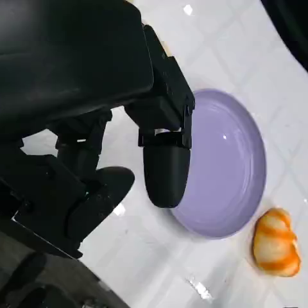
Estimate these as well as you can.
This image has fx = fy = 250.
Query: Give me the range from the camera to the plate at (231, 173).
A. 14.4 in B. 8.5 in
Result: A. 14.4 in
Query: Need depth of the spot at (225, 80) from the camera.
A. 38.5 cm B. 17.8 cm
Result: A. 38.5 cm
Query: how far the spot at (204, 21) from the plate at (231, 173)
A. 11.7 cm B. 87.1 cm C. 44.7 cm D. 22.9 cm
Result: D. 22.9 cm
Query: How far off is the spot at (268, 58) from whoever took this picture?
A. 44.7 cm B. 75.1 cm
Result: A. 44.7 cm
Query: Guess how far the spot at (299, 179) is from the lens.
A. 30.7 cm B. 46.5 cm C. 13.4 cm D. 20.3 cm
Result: B. 46.5 cm
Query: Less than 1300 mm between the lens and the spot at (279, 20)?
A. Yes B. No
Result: A. Yes
